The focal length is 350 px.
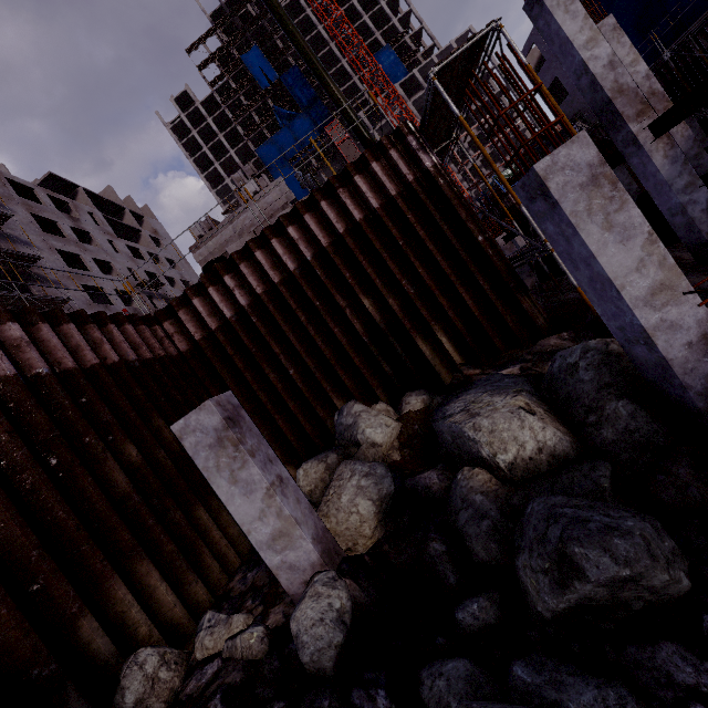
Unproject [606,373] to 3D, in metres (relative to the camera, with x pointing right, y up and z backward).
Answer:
(3.39, -0.26, -4.75)

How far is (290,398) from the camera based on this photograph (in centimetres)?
891

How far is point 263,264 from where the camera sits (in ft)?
28.6

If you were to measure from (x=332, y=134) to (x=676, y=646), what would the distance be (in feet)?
243

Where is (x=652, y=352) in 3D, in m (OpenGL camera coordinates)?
(3.25, 0.02, -3.86)

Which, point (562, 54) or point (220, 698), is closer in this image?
point (220, 698)

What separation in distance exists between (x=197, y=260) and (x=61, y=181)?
44916 millimetres

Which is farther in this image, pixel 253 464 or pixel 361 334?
pixel 361 334

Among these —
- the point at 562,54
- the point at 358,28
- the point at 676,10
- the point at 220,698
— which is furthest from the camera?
the point at 358,28

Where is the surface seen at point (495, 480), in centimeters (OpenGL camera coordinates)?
(182, -163, -457)

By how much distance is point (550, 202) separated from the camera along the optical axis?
383 centimetres

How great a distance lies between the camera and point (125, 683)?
3.83 m

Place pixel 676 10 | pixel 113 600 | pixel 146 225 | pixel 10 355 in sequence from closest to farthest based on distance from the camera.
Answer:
pixel 113 600, pixel 10 355, pixel 676 10, pixel 146 225

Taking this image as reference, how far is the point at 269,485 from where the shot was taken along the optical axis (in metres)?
4.20

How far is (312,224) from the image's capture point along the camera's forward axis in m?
8.55

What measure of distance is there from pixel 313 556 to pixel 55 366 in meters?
5.17

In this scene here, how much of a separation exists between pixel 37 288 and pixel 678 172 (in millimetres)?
38025

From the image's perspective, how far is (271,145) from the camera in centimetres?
6956

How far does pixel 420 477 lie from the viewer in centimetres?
570

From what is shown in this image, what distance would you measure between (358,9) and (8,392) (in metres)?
92.2

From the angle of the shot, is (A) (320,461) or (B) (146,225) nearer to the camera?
(A) (320,461)

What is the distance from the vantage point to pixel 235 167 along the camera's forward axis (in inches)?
3007

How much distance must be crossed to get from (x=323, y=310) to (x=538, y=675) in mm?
7232
